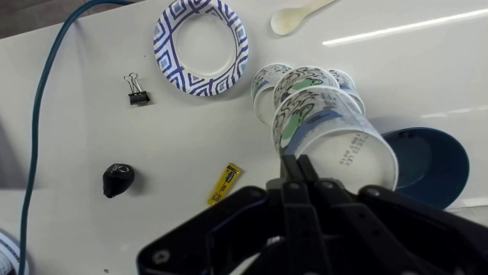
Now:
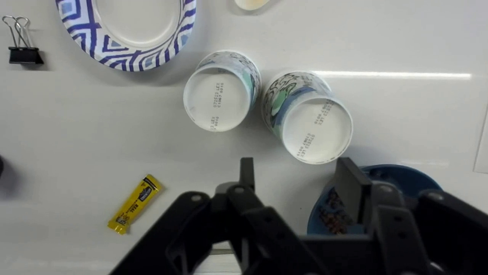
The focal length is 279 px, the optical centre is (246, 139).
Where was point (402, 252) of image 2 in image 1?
on the gripper
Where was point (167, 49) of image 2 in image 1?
[232, 76]
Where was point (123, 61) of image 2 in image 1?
[204, 89]
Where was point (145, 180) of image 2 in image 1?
[228, 167]
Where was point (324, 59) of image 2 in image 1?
[347, 56]
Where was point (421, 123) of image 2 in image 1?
[436, 89]
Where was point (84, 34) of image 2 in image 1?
[176, 77]
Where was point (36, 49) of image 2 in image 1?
[145, 91]
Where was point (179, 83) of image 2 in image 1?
[242, 95]
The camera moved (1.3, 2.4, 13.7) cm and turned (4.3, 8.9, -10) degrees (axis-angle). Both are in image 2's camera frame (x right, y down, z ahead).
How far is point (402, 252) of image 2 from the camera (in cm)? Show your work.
Match in image 1: it moves with the camera, so can't triangulate
Estimated depth ~ 7.8 cm
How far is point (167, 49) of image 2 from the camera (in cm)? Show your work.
Match in image 1: (232, 76)
Lens distortion: small
Without the rotation = (232, 76) rotated by (-4.3, -8.9, 10) degrees = (198, 91)
Parallax in y = 91 - 49 = 42 px
Pixels from centre = 91 - 139 = -48 px
Depth = (focal length * move down - pixels from centre * move ahead) / parallax = (279 * 2.4 - (-48) * 13.7) / 42 = (669.6 - (-657.6)) / 42 = 1327.2 / 42 = 31.6 cm
